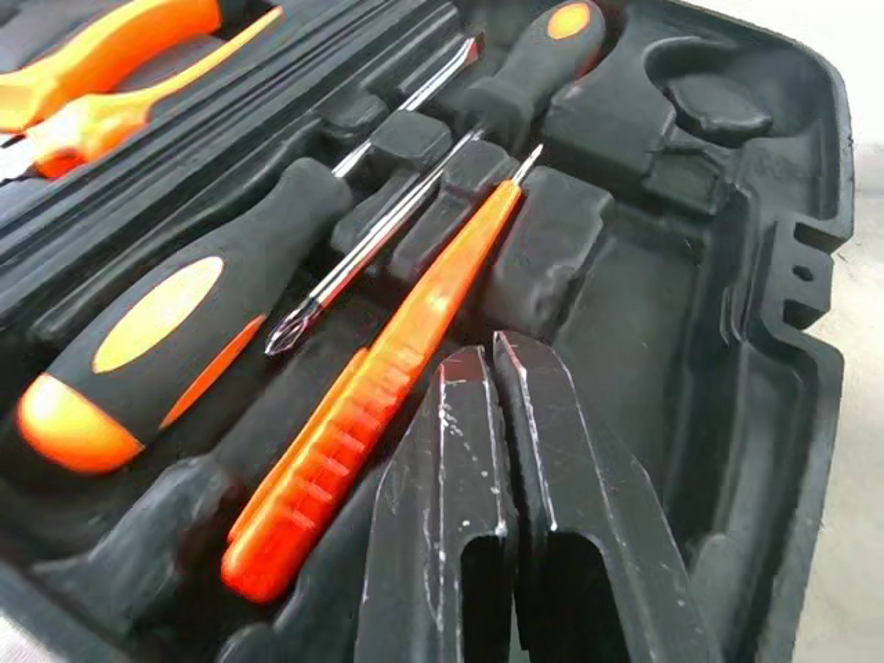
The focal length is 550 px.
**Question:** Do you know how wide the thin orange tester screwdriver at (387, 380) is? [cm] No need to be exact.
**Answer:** 1 cm

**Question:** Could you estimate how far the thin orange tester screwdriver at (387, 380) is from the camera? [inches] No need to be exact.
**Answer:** 4 in

